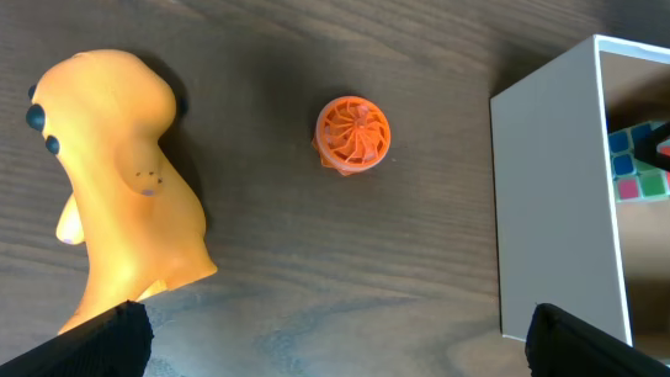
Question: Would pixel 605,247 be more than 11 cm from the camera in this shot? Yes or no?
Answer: yes

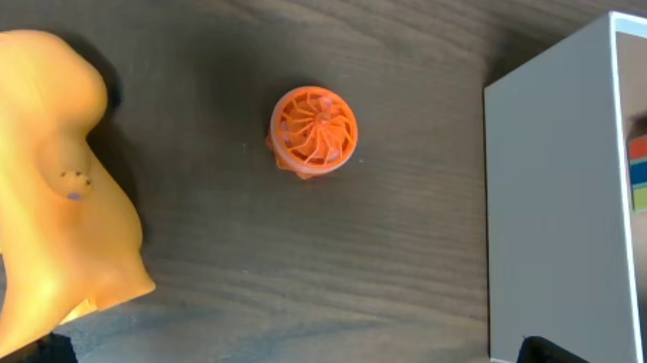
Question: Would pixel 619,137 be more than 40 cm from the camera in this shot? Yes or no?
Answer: no

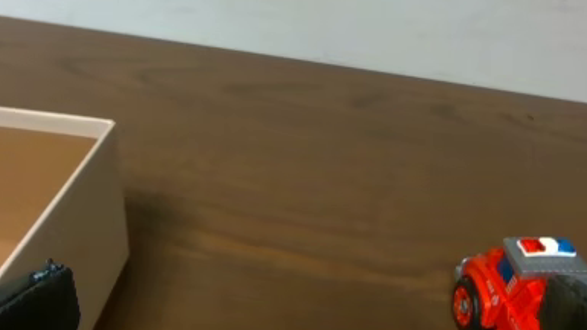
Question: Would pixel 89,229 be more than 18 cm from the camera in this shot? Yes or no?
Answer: yes

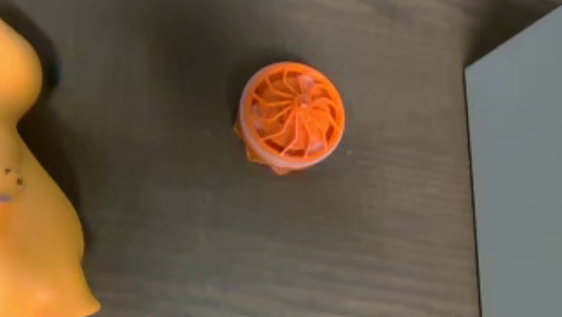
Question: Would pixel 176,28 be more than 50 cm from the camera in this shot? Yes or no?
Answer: no

